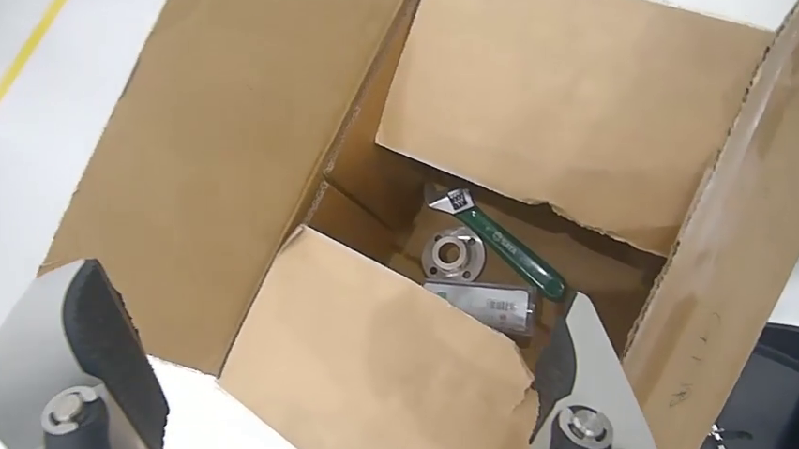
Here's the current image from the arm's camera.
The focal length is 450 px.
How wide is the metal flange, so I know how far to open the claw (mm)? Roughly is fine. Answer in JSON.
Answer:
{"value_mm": 55}
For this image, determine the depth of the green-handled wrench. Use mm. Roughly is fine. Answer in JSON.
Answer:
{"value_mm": 358}
